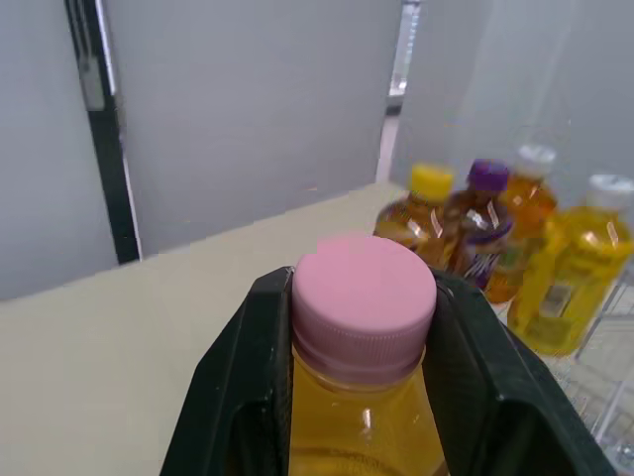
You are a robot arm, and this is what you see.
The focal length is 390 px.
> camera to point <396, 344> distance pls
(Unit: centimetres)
7.4 cm
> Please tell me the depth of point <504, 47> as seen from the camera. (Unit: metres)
0.849 m
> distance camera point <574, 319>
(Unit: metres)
0.311 m
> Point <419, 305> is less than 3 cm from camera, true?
nope
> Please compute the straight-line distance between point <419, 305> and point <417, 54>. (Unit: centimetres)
106.4 cm
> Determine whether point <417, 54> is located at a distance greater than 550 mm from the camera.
yep
